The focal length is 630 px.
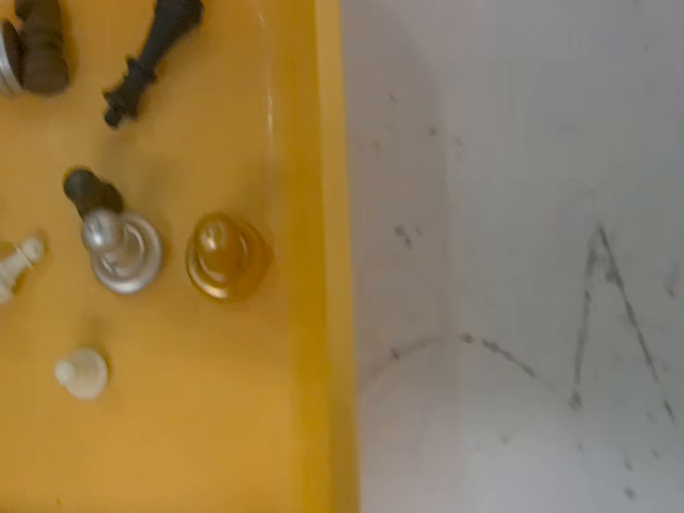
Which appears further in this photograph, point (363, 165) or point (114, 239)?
point (363, 165)

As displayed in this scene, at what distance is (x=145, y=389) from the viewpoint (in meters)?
0.199

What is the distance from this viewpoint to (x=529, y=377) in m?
0.211

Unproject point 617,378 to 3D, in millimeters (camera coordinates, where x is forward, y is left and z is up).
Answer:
(212, -74, -34)

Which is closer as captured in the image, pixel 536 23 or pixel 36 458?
pixel 36 458

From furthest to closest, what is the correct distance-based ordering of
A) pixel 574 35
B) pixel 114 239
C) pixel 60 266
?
pixel 574 35, pixel 60 266, pixel 114 239

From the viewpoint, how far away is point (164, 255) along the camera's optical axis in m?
0.207

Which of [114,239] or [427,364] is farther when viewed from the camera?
[427,364]

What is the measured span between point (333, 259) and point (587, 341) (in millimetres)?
100

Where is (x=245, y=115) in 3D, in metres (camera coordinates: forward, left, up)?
(0.218, 0.033, 0.044)

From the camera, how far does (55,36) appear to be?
209 mm

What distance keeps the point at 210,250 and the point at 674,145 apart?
0.137m

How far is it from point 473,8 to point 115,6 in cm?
11.8

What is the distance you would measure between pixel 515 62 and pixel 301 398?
0.117 metres

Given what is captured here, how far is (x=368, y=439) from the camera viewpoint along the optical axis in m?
0.204

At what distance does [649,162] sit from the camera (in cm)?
22.4

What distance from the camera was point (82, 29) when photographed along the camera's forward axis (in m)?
0.220

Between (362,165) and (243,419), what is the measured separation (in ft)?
0.281

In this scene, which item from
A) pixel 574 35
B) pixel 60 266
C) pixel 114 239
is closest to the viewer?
pixel 114 239

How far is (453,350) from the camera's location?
211 mm

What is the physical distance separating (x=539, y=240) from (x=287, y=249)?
7.3 centimetres

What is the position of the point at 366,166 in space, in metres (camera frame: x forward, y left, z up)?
(0.220, -0.005, 0.026)

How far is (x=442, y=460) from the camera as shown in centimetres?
20.4
